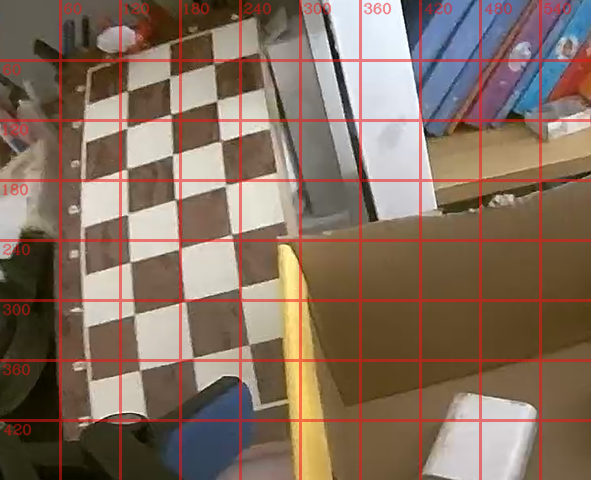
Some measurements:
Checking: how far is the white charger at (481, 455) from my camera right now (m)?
Roughly 0.267 m.
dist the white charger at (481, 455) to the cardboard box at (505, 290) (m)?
Roughly 0.085 m.
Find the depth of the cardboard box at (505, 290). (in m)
Roughly 0.302 m.
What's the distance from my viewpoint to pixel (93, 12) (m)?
Roughly 0.600 m.
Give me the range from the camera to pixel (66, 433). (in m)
Roughly 0.318 m.
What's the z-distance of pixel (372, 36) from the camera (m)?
Roughly 0.340 m.
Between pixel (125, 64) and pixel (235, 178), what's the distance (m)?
Roughly 0.137 m.
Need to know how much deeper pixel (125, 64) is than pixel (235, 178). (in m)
Roughly 0.060 m.
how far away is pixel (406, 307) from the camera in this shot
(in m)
Roughly 0.305 m.
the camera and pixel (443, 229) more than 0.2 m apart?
Yes.
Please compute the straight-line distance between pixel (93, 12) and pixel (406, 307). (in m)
Roughly 0.482 m.
